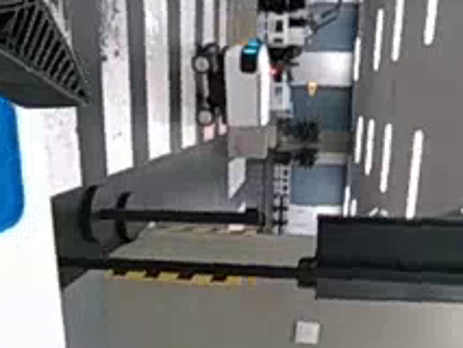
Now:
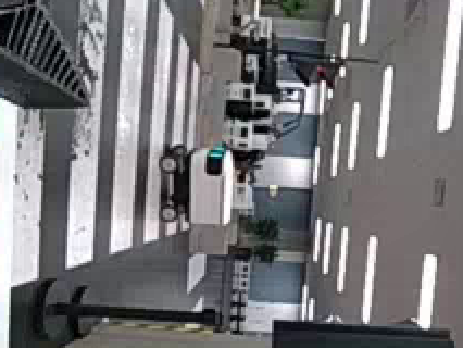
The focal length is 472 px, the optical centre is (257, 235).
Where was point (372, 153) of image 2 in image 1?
[419, 41]
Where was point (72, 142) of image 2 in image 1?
[100, 42]
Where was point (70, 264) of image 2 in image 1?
[111, 170]
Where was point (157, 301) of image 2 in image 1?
[200, 204]
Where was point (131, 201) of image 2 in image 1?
[166, 104]
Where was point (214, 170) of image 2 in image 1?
[249, 68]
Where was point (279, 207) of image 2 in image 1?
[318, 108]
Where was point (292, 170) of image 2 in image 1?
[331, 67]
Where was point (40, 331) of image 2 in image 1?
[88, 235]
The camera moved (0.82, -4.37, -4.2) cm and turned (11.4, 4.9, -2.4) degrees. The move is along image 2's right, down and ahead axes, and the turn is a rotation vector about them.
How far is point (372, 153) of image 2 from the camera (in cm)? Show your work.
Match in image 1: (419, 41)
Lens distortion: small
With the camera's turn undone = (419, 41) rotated by (-11.4, -4.9, 2.4) degrees = (373, 153)
Parallax in x = 373 - 372 = 1 px, too small to triangulate
Depth by eye ≈ 714.4 cm
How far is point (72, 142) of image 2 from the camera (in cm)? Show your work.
Match in image 1: (100, 42)
Lens distortion: small
With the camera's turn undone = (100, 42) rotated by (-11.4, -4.9, 2.4) degrees = (71, 134)
Parallax in y = 134 - 142 = -8 px, too small to triangulate
Depth by eye ≈ 260.6 cm
